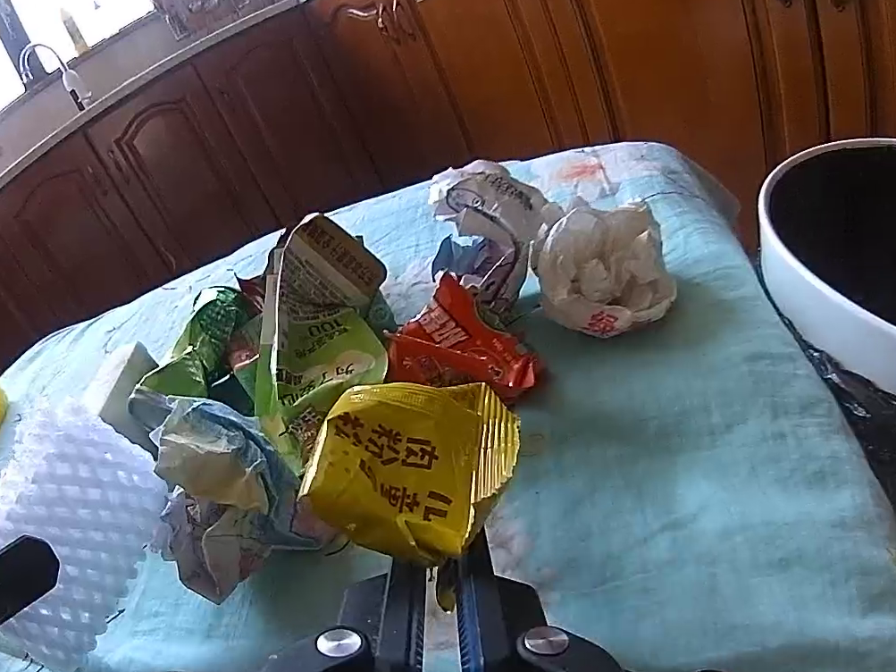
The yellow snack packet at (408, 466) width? 3.7 cm.
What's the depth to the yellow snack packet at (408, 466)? 10.7 cm.
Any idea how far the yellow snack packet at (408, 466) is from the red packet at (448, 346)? 10.0 cm.
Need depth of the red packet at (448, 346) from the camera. 20.1 cm.
